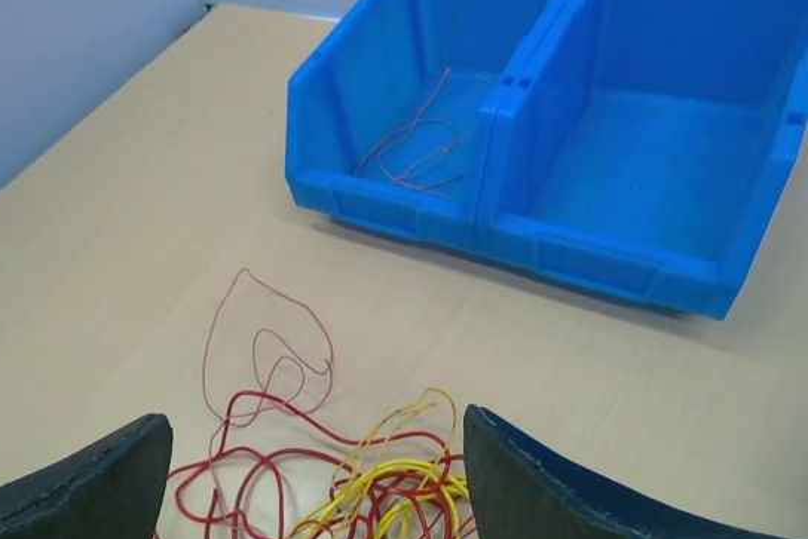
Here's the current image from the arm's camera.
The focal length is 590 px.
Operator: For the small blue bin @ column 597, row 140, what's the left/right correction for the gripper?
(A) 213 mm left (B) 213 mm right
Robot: B
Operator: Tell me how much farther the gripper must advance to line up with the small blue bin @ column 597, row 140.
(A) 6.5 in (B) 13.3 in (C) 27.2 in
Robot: B
